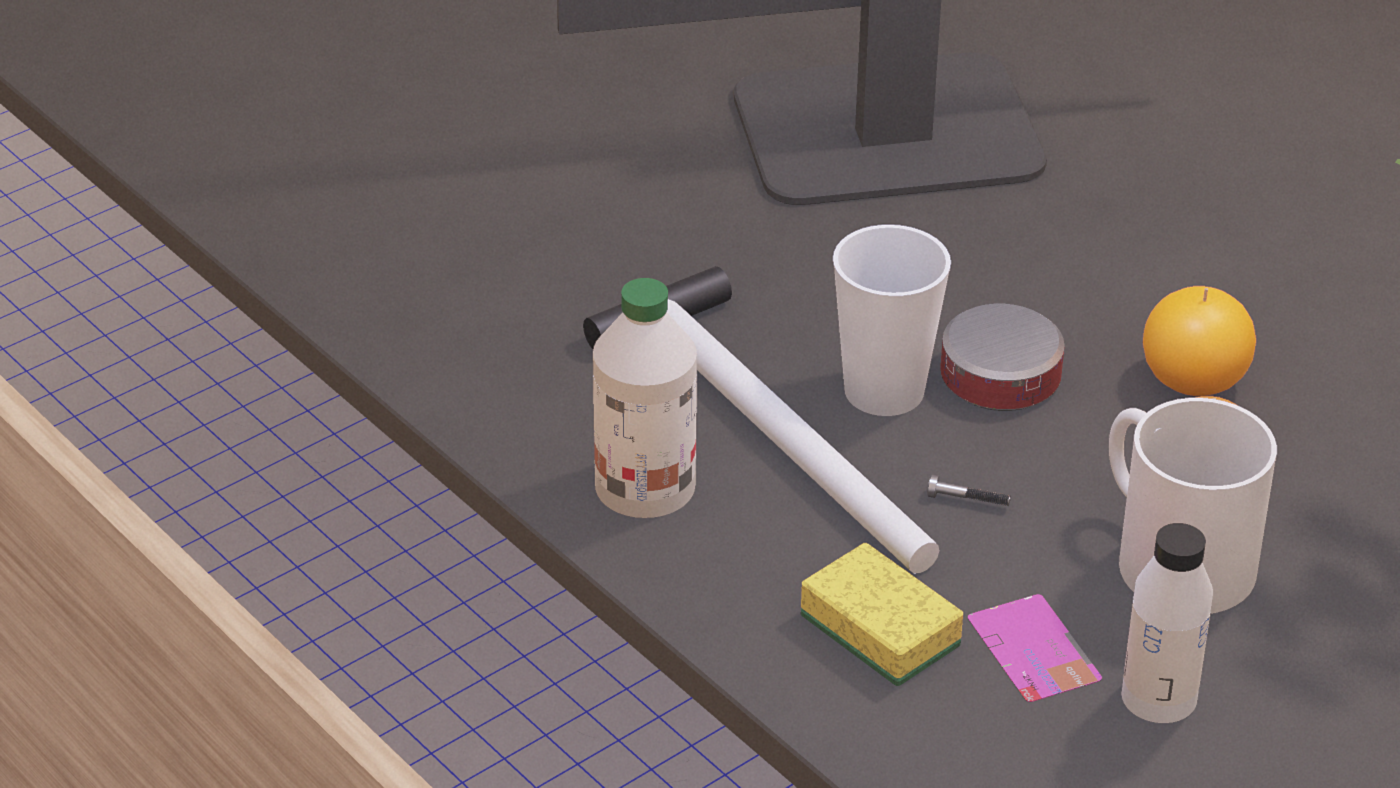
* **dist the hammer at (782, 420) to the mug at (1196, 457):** 0.9 feet
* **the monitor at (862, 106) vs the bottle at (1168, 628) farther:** the monitor
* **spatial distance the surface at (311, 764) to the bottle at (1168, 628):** 1.7 feet
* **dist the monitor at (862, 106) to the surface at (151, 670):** 2.6 feet
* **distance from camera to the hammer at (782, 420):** 7.3 feet
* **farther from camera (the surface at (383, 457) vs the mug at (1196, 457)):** the surface at (383, 457)
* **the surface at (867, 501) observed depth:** 7.1 feet
